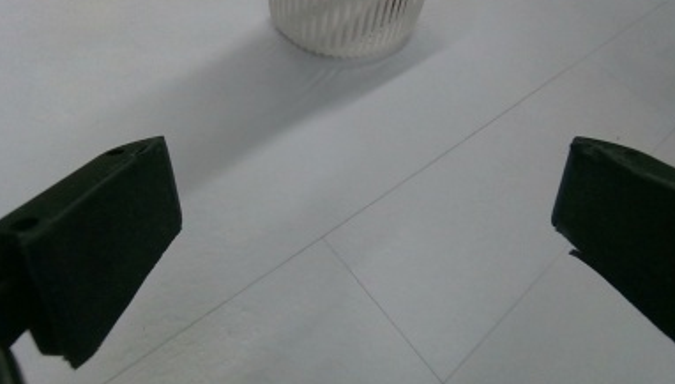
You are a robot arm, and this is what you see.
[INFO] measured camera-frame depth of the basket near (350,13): 0.25 m
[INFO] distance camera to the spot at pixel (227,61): 0.27 m
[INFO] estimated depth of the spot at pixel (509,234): 0.23 m
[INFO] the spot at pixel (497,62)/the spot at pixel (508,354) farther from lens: the spot at pixel (497,62)
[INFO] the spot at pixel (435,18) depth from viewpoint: 0.34 m
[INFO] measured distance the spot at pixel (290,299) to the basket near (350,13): 0.19 m
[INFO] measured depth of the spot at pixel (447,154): 0.26 m
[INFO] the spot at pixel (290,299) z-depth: 0.19 m
